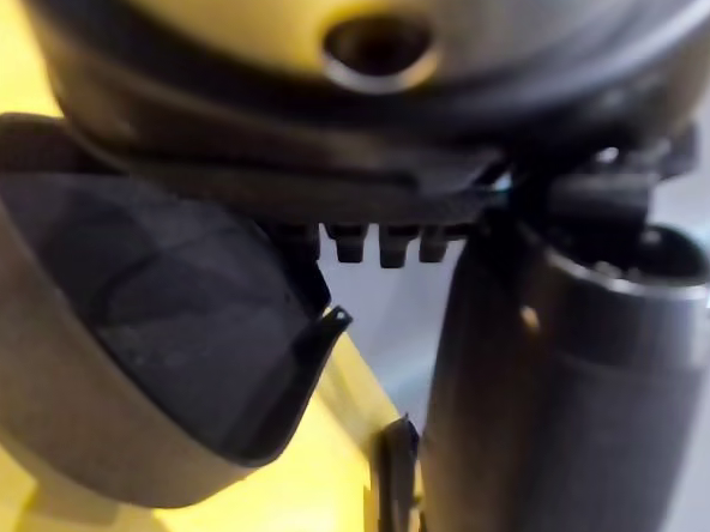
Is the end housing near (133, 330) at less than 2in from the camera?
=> No
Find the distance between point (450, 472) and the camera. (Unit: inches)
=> About 2.4in
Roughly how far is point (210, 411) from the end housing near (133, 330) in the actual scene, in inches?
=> About 1.6in
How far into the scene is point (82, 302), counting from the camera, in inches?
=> About 4.3in
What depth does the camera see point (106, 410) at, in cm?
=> About 9.0cm
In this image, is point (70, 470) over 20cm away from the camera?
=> No
